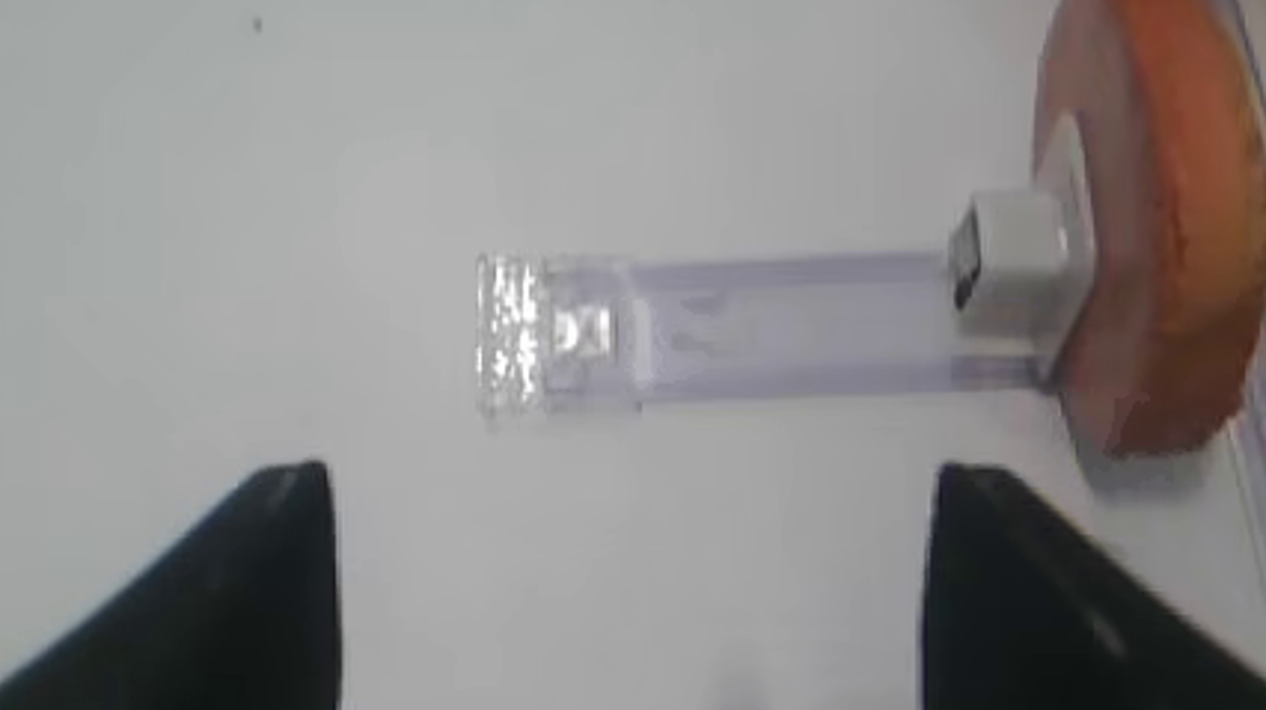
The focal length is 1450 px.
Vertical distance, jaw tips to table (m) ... 0.191
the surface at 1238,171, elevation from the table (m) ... 0.096
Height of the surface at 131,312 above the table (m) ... 0.000
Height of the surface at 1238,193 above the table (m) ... 0.095
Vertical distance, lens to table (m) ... 0.311
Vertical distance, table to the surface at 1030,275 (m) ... 0.042
